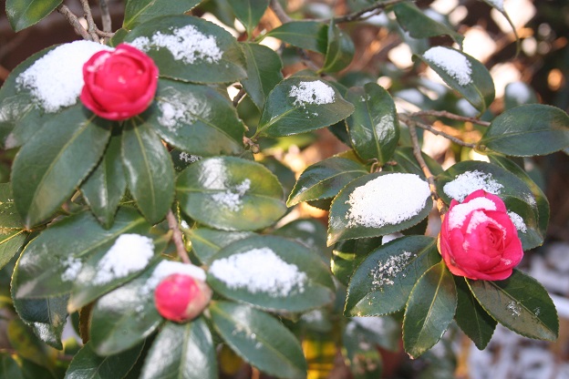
**Question:** Can I get the width of the dark green leaf at (272, 274)? Roughly is fine.
**Answer:** 37 millimeters

**Question:** Tell me how wide the drooping leaf at (56, 162) is. Roughly is fine.
**Answer:** 34 millimeters

**Question:** In the real world, how long is the glossy green leaf at (67, 251)? Roughly is fine.
**Answer:** 75 millimeters

**Question:** The drooping leaf at (56, 162) and the glossy green leaf at (67, 251): distance? Roughly is fine.
**Answer:** 47 millimeters

**Question:** Roughly how long would you say the dark green leaf at (272, 274) is? Roughly is fine.
**Answer:** 62 millimeters

**Question:** Give me the width of the pink camellia flower at (480, 238), please. Roughly is fine.
**Answer:** 48 millimeters

**Question:** dist the pink camellia flower at (480, 238) to the dark green leaf at (272, 274)? Roughly is fine.
**Answer:** 121 millimeters

